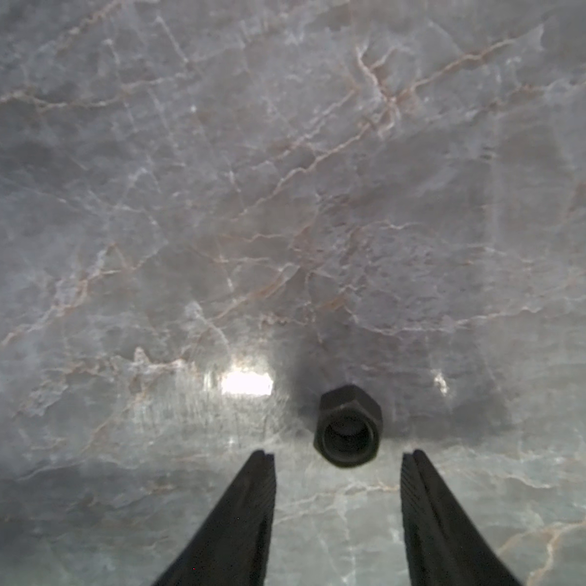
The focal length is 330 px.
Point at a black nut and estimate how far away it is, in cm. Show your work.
Position in the image: (349, 428)
Opposite edges: (318, 422), (382, 431)
Apparent span = √((382 − 318)² + (431 − 422)²) = 65 px
Physical span ≈ 2.0 cm
Distance = focal length × physical span / apparent span = 330 × 2.0 / 65 = 10.2 cm
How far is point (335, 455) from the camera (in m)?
0.102
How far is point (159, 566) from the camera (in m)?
0.127
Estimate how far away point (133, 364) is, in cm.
11.0
